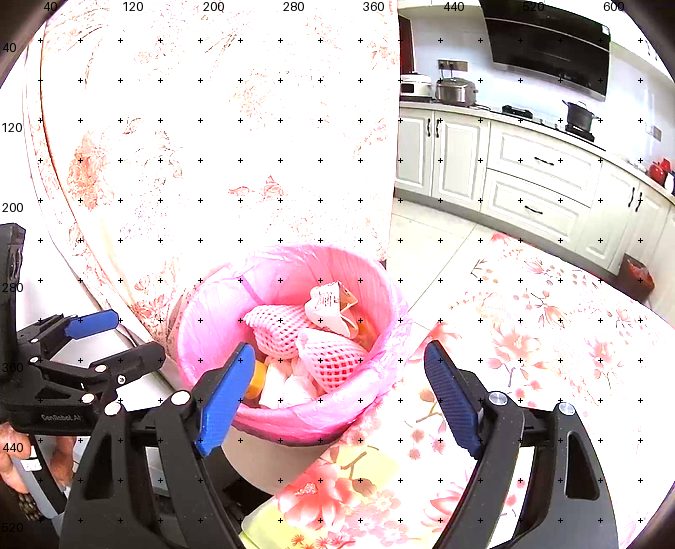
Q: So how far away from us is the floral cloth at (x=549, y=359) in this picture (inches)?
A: 9.3
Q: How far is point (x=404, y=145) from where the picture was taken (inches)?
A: 65.0
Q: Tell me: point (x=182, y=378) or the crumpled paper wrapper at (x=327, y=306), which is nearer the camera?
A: point (x=182, y=378)
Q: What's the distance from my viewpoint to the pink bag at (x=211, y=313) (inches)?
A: 11.8
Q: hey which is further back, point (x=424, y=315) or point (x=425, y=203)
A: point (x=425, y=203)
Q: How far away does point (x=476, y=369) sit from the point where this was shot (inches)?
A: 10.0
